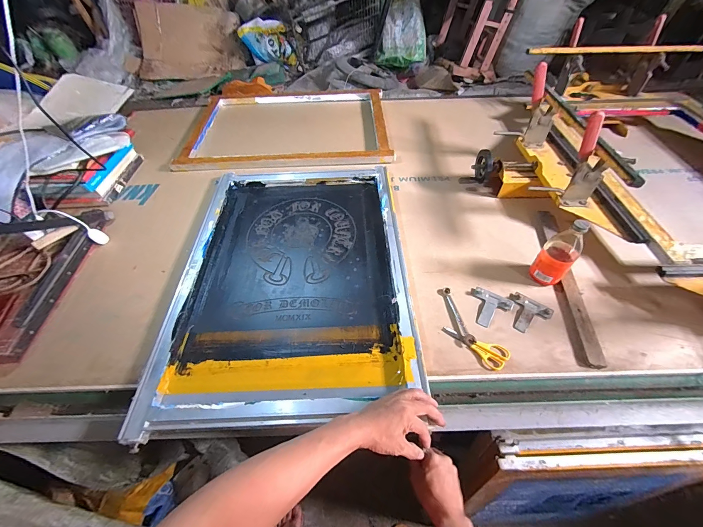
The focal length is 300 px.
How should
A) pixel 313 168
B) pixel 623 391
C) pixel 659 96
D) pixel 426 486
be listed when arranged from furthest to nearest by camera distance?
pixel 659 96
pixel 313 168
pixel 623 391
pixel 426 486

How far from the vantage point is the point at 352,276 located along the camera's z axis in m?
0.744

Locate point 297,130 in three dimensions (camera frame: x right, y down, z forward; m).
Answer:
(-0.240, -0.587, 1.333)

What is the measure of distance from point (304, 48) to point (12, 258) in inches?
93.07

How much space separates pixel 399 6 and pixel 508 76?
0.882 metres

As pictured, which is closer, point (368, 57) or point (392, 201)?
point (392, 201)

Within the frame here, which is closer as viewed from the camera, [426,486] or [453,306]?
[426,486]

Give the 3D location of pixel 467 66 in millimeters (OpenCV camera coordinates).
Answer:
(748, -1269, 1941)

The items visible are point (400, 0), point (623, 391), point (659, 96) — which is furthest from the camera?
point (400, 0)

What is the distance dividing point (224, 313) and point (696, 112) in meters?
1.650

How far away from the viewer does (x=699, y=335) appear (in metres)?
0.609

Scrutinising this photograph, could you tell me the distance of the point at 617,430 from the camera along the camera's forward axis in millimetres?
658

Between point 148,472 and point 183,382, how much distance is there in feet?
1.197

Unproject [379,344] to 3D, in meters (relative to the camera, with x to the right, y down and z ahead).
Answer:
(0.058, 0.169, 0.625)

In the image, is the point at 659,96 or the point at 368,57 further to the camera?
the point at 368,57

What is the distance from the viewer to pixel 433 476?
1.671 feet

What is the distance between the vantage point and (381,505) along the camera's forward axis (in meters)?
1.200

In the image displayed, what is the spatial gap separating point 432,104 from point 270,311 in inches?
46.38

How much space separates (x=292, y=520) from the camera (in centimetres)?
117.4

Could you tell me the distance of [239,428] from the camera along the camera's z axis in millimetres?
528

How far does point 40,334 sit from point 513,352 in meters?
1.016

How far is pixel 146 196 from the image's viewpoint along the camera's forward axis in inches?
39.45

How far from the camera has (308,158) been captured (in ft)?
3.456
